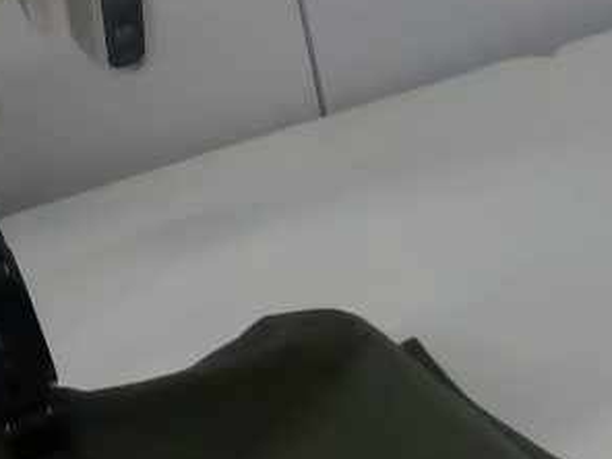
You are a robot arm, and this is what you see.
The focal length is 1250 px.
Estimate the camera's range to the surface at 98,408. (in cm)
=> About 46.7 cm
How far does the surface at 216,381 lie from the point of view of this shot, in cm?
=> About 47.1 cm
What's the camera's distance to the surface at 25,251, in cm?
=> About 72.4 cm
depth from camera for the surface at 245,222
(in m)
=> About 0.693 m
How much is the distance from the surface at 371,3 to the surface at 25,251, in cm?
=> About 30.1 cm
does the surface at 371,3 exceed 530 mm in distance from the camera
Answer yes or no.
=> Yes
